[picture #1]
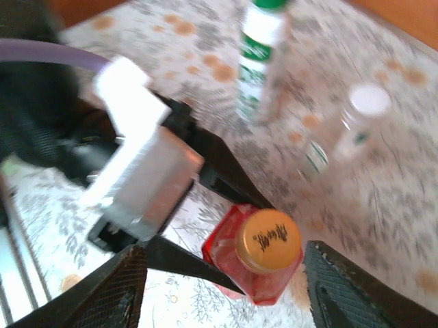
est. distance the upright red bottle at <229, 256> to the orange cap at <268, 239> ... 0.050 m.
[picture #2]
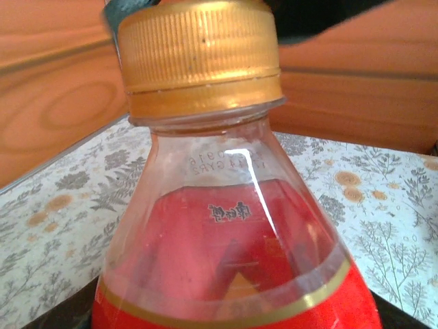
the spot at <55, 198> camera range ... 0.457 m.
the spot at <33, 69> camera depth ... 0.531 m.
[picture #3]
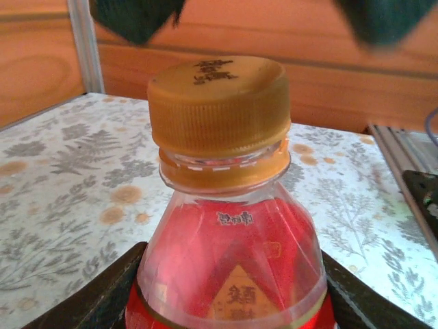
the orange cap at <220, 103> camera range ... 0.045 m.
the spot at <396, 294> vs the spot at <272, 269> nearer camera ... The spot at <272, 269>.
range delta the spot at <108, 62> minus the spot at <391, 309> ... 0.669 m.
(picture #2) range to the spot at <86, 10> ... 0.605 m.
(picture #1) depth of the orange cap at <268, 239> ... 0.128 m.
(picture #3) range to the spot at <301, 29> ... 0.561 m.
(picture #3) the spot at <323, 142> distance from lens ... 0.539 m.
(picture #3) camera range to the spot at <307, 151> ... 0.501 m.
